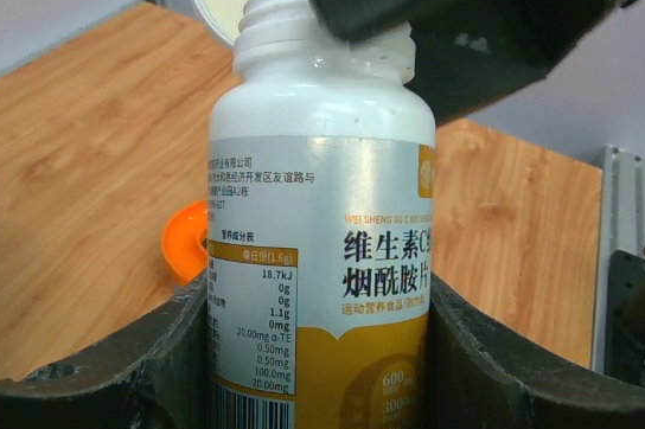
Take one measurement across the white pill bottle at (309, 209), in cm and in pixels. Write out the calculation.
Physical span ≈ 4.5 cm
Endpoints: (209, 213), (432, 205)
Apparent span = √((432 - 209)² + (213 - 205)²) = 223 px
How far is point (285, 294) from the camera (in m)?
0.09
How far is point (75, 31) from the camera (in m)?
0.71
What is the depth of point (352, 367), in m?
0.09
